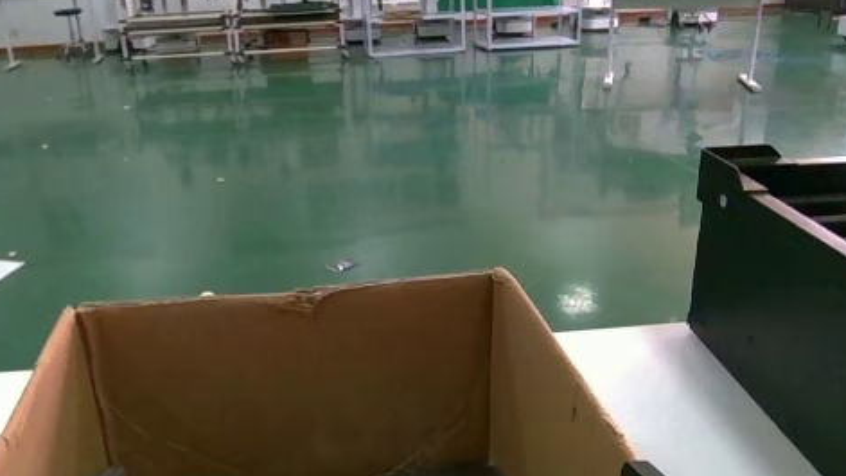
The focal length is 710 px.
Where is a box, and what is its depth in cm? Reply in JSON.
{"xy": [229, 399], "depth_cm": 40.1}
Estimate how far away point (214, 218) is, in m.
2.841
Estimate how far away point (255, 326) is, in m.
0.387
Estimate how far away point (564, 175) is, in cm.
314.6
